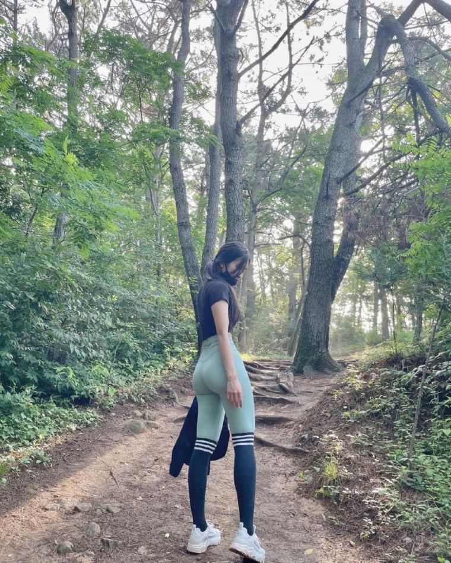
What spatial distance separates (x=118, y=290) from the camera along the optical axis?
7.19 m

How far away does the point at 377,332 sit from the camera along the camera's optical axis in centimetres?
1973

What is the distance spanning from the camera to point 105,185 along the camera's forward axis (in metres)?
6.93

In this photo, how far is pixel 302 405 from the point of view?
6922mm

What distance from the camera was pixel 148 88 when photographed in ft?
34.5

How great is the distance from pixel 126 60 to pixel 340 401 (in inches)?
350

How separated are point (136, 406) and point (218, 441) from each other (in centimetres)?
416

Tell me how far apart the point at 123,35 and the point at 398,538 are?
10.3 metres

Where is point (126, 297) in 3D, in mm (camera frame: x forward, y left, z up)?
(8297, 2045, -336)

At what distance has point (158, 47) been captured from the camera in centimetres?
1401

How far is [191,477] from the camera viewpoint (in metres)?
2.62

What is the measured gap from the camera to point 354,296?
27297 mm

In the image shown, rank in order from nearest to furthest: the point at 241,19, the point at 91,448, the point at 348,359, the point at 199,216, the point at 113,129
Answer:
the point at 91,448 → the point at 241,19 → the point at 113,129 → the point at 348,359 → the point at 199,216

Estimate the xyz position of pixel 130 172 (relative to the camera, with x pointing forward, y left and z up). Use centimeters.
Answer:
(1028, 241, 279)

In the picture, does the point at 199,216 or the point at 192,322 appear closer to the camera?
the point at 192,322

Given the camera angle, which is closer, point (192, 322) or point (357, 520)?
point (357, 520)

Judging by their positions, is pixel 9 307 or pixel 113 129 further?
pixel 113 129

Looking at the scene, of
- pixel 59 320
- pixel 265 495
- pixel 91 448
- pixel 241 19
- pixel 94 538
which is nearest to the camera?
pixel 94 538

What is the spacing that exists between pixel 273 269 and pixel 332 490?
2405 cm

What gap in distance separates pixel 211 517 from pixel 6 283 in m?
3.42

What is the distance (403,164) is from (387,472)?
180 inches

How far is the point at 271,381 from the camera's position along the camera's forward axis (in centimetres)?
870

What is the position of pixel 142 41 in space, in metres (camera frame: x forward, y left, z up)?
(13.47, 2.76, 8.04)
